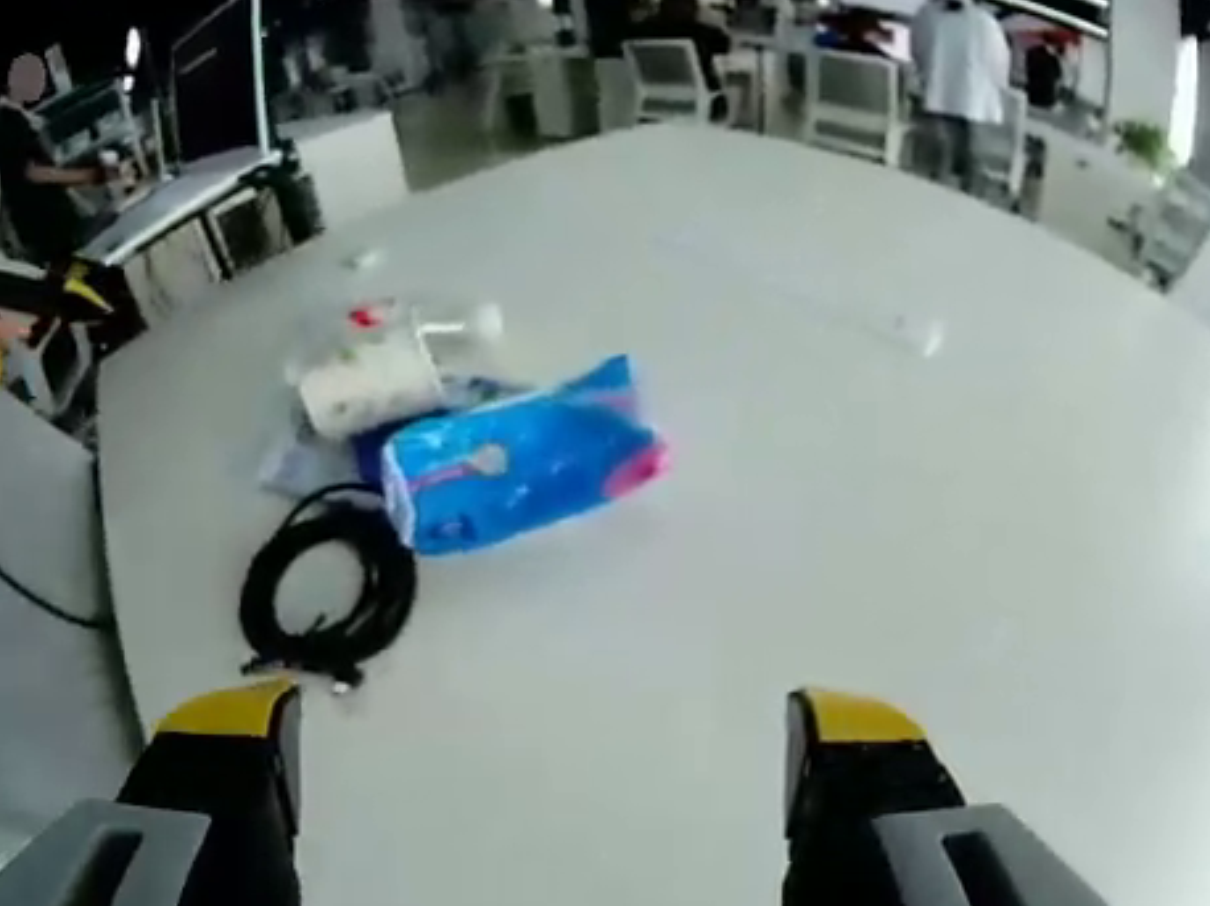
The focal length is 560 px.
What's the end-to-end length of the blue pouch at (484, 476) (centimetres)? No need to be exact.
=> 13 cm end to end.
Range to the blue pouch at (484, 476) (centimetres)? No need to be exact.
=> The depth is 28 cm.
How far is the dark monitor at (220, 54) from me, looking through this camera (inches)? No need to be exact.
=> It's 21 in away.
